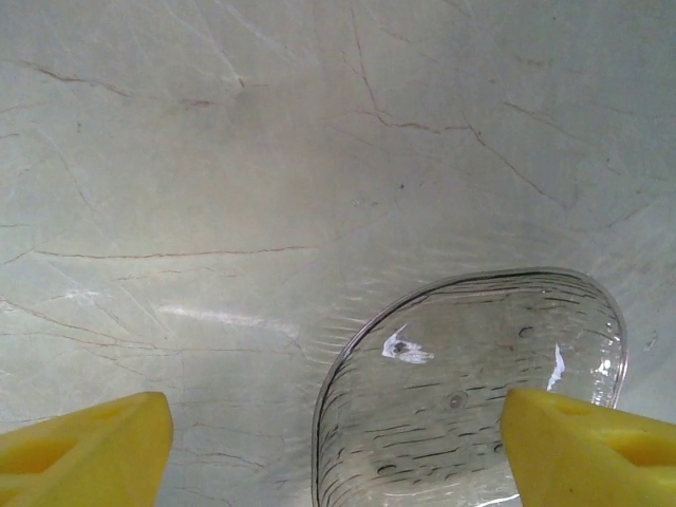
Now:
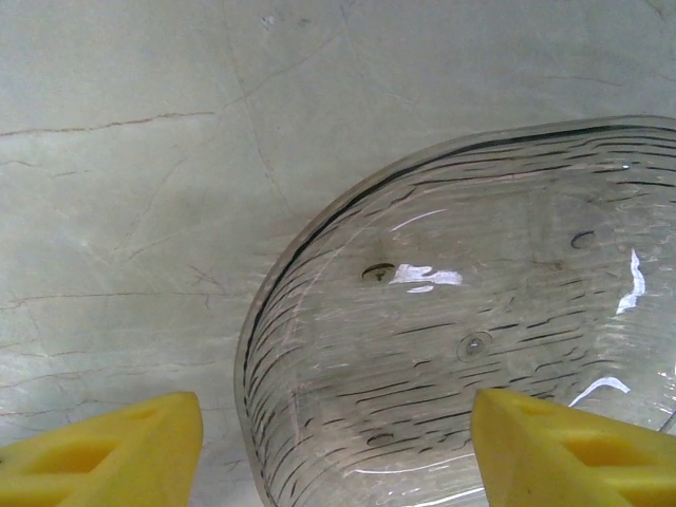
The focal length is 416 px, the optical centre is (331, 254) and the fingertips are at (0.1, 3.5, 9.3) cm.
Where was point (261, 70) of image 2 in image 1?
[348, 227]
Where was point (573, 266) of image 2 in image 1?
[520, 349]
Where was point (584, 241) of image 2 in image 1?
[527, 333]
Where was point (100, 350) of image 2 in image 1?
[217, 387]
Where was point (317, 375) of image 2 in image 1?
[351, 415]
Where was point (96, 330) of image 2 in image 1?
[218, 373]
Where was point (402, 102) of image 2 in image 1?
[423, 247]
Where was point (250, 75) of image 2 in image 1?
[342, 229]
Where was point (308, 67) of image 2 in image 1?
[374, 226]
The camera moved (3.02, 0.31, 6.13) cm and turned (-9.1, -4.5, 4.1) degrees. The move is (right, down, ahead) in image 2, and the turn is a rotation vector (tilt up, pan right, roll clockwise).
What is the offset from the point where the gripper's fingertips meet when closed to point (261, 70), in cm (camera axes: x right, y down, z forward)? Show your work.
Same point in image 1: (348, 227)
Lens distortion: small
Without the rotation = (348, 227) rotated by (9.1, 4.5, -4.1) degrees = (377, 157)
Parallax in x = 377 - 261 = 116 px
Pixels from centre = 377 - 331 = 46 px
Depth = (focal length × move right - pixels from centre × move ahead) / parallax = (416 × 3.02 - 46 × 6.13) / 116 = (1256.32 - 281.98) / 116 = 974.34 / 116 = 8.4 cm
Right of the camera = (x - centre x) × depth / focal length = (261 - 331) × 8.4 / 416 = -1.4 cm
Down from the camera = (y - centre y) × depth / focal length = (70 - 254) × 8.4 / 416 = -3.7 cm
Offset = (right, down, depth) - fingertips = (-1.4, -3.7, 8.4) - (0.1, 3.5, 9.3) = (-1.5, -7.2, -0.9) cm
Would the fingertips close on that exact spot? no
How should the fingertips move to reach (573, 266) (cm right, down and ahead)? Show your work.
Same point in image 1: (520, 349)
Lens distortion: small
Without the rotation = (520, 349) rotated by (9.1, 4.5, -4.1) degrees = (561, 269)
Parallax in x = 561 - 573 = -12 px
Pixels from centre = 561 - 331 = 230 px
Depth = (focal length × move right - pixels from centre × move ahead) / parallax = (416 × 3.02 - 230 × 6.13) / (-12) = (1256.32 - 1409.9) / (-12) = -153.58 / (-12) = 12.8 cm
Right of the camera = (x - centre x) × depth / focal length = (573 - 331) × 12.8 / 416 = 7.4 cm
Down from the camera = (y - centre y) × depth / focal length = (266 - 254) × 12.8 / 416 = 0.4 cm
Offset = (right, down, depth) - fingertips = (7.4, 0.4, 12.8) - (0.1, 3.5, 9.3) = (7.3, -3.1, 3.5) cm
Would the fingertips close on that exact spot? no
